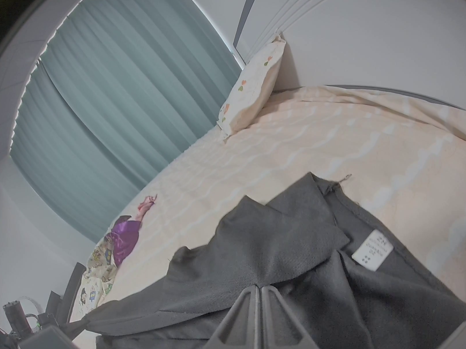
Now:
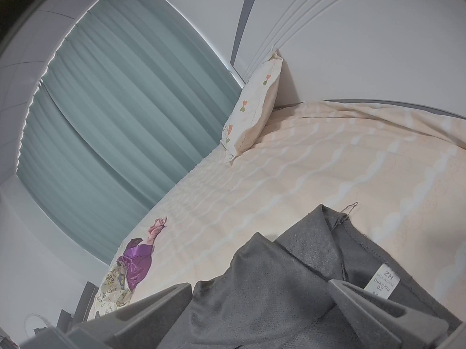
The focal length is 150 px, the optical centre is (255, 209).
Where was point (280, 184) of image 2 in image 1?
[272, 159]
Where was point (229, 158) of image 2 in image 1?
[223, 136]
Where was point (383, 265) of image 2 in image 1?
[376, 231]
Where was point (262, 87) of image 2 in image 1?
[262, 67]
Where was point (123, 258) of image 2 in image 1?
[111, 234]
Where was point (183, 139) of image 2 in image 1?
[179, 119]
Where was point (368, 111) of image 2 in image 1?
[367, 97]
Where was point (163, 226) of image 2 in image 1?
[153, 203]
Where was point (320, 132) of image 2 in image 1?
[317, 114]
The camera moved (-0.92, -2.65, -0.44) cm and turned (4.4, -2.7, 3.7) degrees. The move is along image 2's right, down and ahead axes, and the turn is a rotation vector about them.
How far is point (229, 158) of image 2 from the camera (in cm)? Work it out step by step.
In image 1: (223, 136)
Lens distortion: too large to triangulate
Depth ≈ 54.5 cm
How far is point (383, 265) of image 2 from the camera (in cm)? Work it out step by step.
In image 1: (376, 231)
Lens distortion: too large to triangulate
Depth ≈ 9.6 cm
